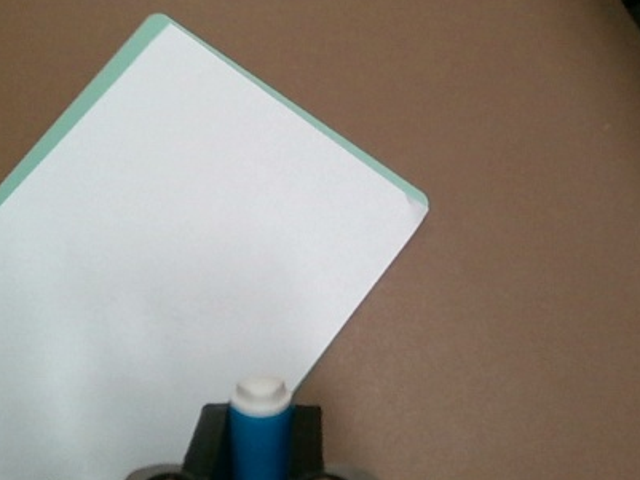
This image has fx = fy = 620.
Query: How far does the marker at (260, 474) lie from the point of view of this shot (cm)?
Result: 14.6 cm from the camera.
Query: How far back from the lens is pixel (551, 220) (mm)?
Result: Close to 374 mm.
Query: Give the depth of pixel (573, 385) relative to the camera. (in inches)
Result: Maybe 14.0 in.
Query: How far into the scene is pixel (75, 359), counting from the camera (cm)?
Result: The depth is 35.5 cm.
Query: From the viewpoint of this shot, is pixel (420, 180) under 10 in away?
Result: no
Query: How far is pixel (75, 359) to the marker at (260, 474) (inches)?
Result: Around 9.6 in, point to point.
